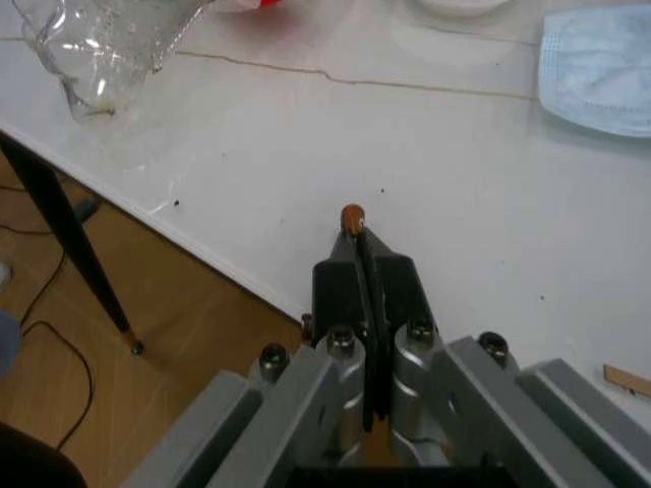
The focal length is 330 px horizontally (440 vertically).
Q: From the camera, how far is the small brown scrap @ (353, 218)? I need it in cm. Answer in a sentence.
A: Seen from the camera, the small brown scrap @ (353, 218) lies at a depth of 13.2 centimeters.
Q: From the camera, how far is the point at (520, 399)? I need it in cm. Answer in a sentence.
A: Seen from the camera, the point at (520, 399) lies at a depth of 6.5 centimeters.
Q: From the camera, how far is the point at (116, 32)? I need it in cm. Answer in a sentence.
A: Seen from the camera, the point at (116, 32) lies at a depth of 16.5 centimeters.
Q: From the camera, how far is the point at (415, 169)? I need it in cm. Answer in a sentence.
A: Seen from the camera, the point at (415, 169) lies at a depth of 15.6 centimeters.
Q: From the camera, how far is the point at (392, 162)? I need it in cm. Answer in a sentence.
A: Seen from the camera, the point at (392, 162) lies at a depth of 15.9 centimeters.
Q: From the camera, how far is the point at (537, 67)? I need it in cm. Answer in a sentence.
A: Seen from the camera, the point at (537, 67) lies at a depth of 18.4 centimeters.
